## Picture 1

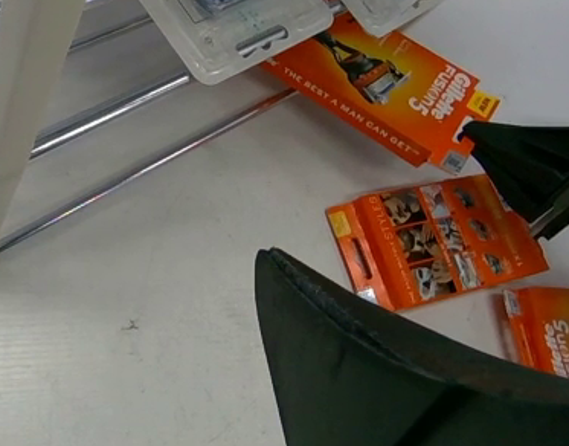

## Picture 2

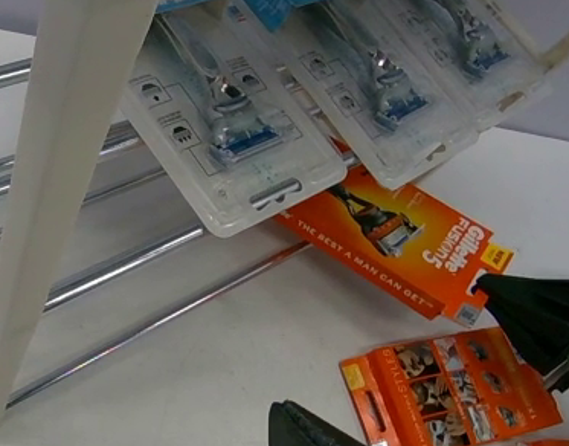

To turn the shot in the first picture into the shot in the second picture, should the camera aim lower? No
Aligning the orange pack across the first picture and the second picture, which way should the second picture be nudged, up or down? Up
